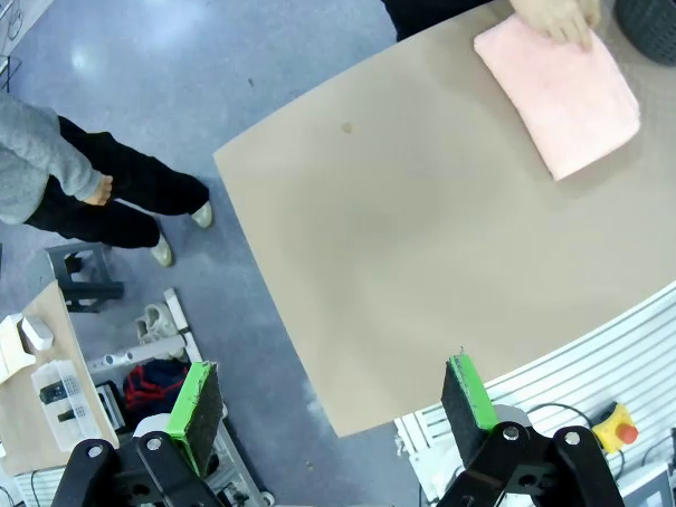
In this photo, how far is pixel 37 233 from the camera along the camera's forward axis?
2153mm

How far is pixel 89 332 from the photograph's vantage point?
201.0 centimetres

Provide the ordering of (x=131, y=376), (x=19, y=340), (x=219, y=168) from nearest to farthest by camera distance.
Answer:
(x=219, y=168), (x=19, y=340), (x=131, y=376)

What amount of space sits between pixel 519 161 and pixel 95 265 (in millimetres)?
2061

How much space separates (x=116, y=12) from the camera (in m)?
2.00

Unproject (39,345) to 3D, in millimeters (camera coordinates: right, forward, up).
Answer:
(-971, 1045, -299)

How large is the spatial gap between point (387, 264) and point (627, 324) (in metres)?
0.53

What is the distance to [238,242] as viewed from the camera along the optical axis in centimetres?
172.3

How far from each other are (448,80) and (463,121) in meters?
0.08

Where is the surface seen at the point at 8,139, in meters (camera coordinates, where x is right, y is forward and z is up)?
(-0.738, 0.667, 0.259)

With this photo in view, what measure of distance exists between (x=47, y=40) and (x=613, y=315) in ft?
11.87

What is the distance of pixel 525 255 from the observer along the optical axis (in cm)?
61.3

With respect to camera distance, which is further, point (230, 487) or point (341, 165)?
point (230, 487)

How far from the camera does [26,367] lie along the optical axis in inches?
43.96

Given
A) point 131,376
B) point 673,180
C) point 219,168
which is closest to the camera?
point 673,180

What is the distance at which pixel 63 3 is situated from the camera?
7.240 feet

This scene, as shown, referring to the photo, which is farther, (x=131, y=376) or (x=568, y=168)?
(x=131, y=376)

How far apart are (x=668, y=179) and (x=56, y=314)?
5.355ft

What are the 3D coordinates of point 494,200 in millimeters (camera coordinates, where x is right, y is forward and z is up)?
(256, 627, 87)

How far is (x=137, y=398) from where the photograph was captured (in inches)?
68.29

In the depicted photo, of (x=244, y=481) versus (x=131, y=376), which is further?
(x=131, y=376)

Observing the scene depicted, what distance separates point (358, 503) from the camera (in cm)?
158.2

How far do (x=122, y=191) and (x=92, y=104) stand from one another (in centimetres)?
130.4
